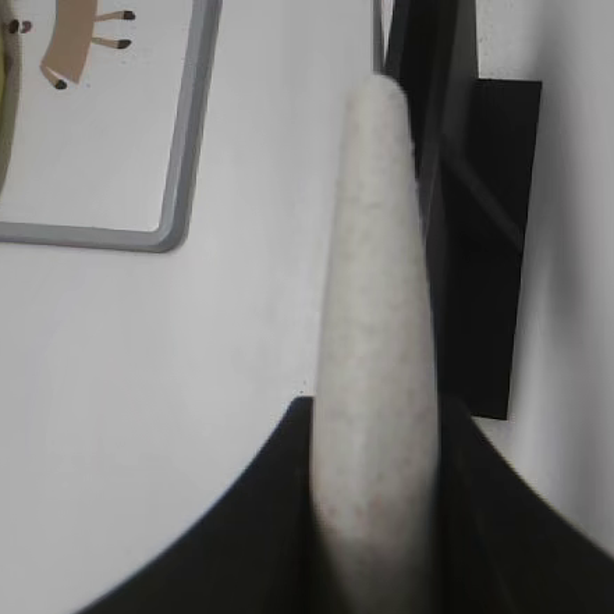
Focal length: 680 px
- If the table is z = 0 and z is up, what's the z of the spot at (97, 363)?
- 0 millimeters
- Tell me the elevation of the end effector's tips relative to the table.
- 187 millimeters
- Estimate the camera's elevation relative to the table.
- 309 millimeters
